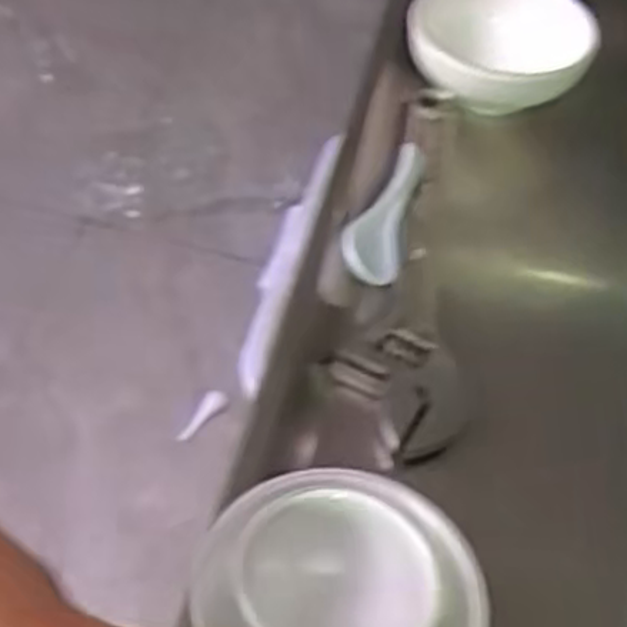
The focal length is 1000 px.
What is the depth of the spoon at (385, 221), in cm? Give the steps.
Opposite edges: (405, 142), (370, 286)
True size across the view: about 8.7 cm
Size in pixels = sqrt((405 - 370)^2 + (286 - 142)^2) = 148 px
Distance = focal length * true size / size in pixels = 1000 * 8.7 / 148 = 58.8 cm
